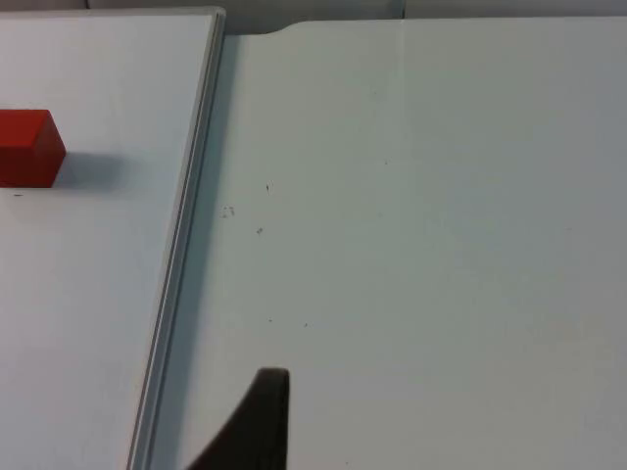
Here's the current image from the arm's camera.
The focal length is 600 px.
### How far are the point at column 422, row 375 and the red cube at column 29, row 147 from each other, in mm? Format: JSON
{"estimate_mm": 367}

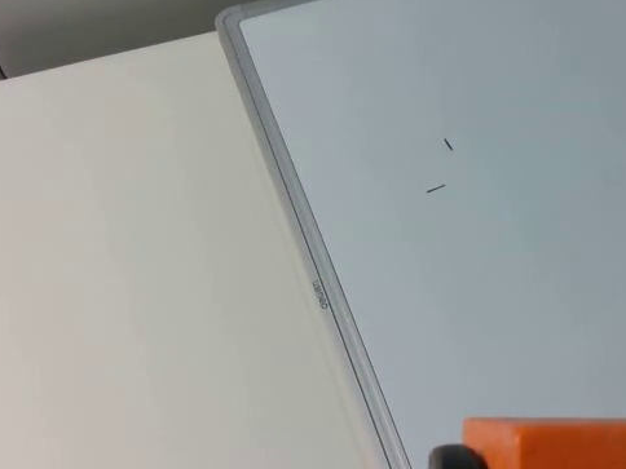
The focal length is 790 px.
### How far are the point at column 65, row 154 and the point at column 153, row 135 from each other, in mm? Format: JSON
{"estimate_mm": 64}

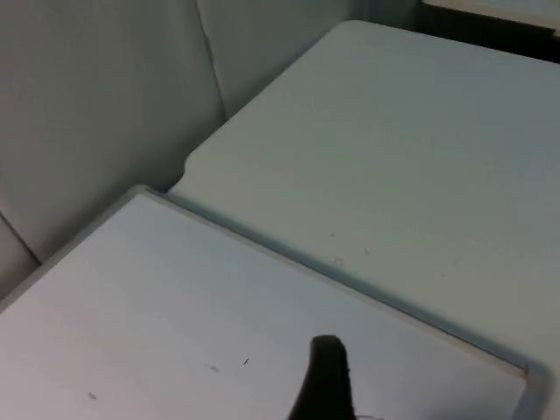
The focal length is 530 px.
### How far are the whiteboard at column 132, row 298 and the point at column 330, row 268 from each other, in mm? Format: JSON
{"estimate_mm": 250}

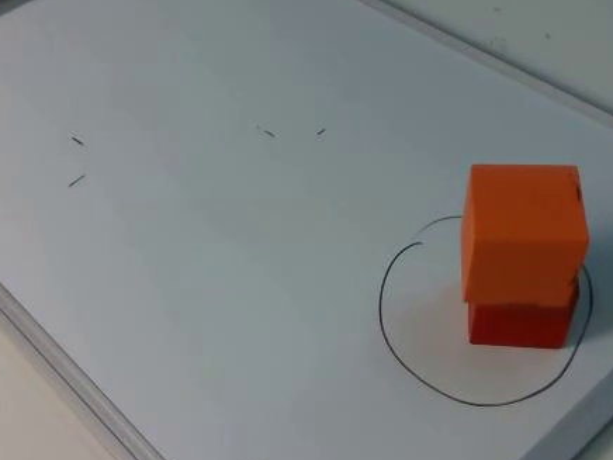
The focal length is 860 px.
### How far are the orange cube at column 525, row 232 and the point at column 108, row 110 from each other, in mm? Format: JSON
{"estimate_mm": 360}

